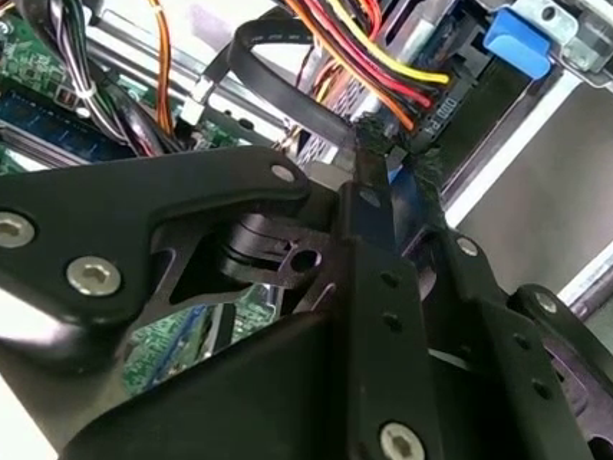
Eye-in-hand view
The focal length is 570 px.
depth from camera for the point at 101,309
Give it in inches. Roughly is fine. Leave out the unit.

3

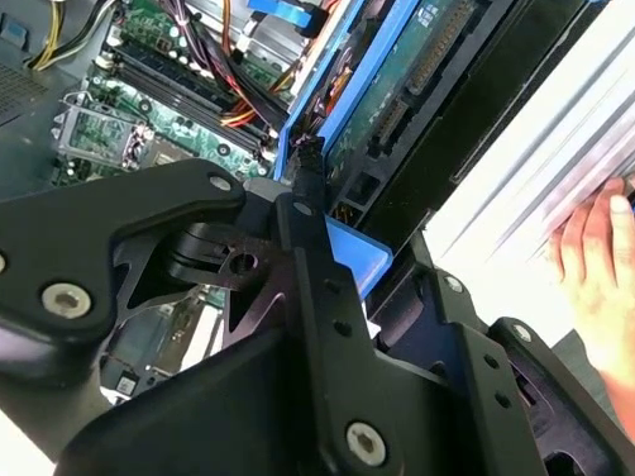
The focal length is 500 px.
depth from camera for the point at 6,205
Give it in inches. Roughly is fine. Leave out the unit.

3

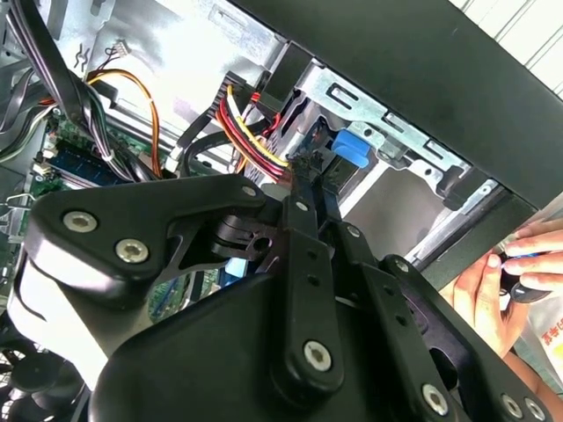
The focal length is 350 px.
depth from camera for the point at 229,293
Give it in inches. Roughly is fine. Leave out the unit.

3

